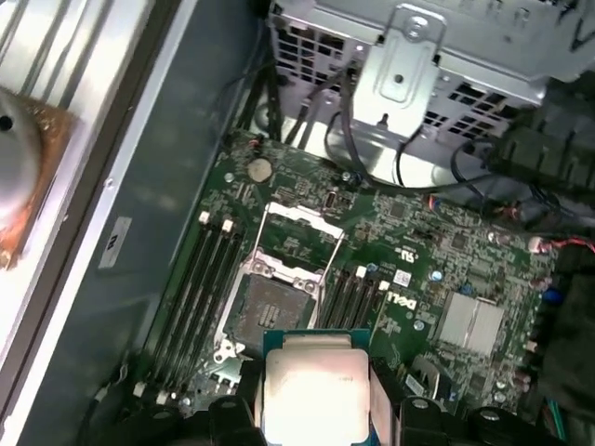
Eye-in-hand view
1. depth of the point at x=218, y=358
It's about 30.7 cm away.
2. Please tell me the depth of the green board at x=409, y=215 as seen from the camera.
I'd say 31.7 cm.
